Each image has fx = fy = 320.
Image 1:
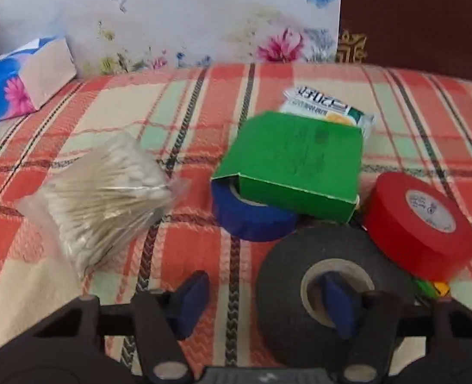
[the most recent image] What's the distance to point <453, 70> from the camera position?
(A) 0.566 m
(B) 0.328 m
(B)
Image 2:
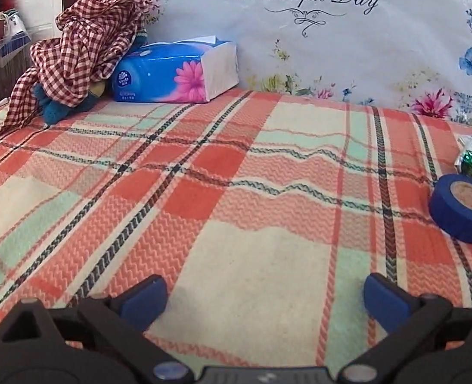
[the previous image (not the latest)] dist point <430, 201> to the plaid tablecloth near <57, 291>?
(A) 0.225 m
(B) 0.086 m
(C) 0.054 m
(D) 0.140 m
(A)
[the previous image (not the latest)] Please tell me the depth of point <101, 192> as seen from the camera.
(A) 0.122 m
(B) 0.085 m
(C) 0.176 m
(C)
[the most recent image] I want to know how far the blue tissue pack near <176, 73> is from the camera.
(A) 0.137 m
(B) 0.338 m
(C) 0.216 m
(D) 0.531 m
(B)
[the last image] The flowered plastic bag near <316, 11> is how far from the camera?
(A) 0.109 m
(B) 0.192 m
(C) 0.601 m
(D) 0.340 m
(D)
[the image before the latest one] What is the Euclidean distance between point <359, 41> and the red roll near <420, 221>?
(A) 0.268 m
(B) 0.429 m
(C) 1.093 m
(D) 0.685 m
(A)
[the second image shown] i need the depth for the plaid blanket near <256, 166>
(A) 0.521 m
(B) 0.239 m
(B)
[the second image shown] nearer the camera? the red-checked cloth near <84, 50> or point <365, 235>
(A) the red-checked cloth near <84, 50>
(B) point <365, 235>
(B)
